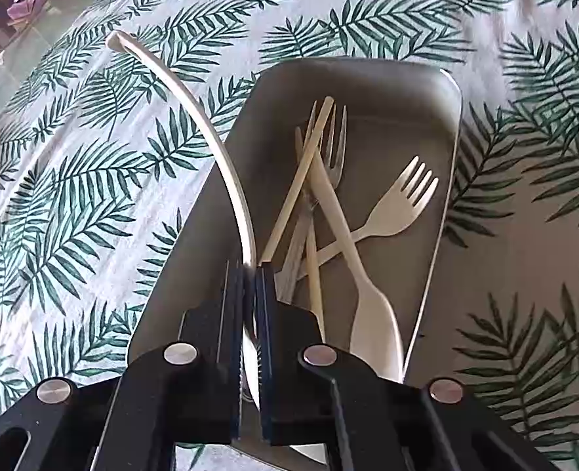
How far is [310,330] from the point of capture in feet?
0.32

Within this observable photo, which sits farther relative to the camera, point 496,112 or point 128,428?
point 496,112

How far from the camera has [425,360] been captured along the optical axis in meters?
0.19

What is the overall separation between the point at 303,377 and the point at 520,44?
0.30 metres

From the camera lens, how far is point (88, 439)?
0.07 meters

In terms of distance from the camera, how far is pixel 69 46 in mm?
471

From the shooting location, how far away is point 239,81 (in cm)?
32.0

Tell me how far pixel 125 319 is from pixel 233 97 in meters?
0.19

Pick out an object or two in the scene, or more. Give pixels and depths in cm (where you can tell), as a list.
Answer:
- chopstick (298, 186): 22.7 cm
- white plastic fork (396, 209): 22.2 cm
- metal fork (336, 164): 24.1 cm
- grey metal tray (422, 81): 20.6 cm
- long white curved utensil (199, 121)

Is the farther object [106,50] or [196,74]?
[106,50]

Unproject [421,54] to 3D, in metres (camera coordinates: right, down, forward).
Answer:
(0.104, -0.134, 0.276)

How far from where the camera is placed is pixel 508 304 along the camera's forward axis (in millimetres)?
190

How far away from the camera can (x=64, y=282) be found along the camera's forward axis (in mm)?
279

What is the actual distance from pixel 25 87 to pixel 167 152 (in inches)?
13.70

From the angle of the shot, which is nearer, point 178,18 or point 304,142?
point 304,142

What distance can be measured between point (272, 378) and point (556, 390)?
170 mm

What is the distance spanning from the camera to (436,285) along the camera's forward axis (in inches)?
8.13

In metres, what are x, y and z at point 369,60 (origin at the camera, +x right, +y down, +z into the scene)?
(0.049, -0.100, 0.217)
